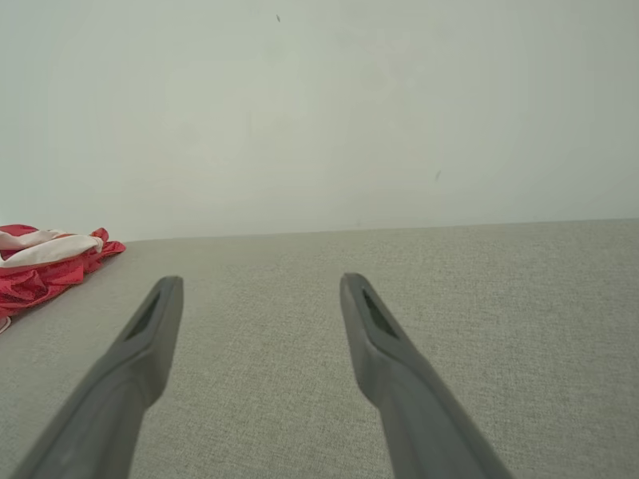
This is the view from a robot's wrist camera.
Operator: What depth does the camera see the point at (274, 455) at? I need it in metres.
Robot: About 0.206 m.
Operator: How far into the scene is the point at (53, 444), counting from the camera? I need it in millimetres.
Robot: About 56 mm.
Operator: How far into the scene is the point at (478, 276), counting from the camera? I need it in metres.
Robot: About 0.323 m.
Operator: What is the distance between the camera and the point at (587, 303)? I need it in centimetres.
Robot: About 26.9 cm.
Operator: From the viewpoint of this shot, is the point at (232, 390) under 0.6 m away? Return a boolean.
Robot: True
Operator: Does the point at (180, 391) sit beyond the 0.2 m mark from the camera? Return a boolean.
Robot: True
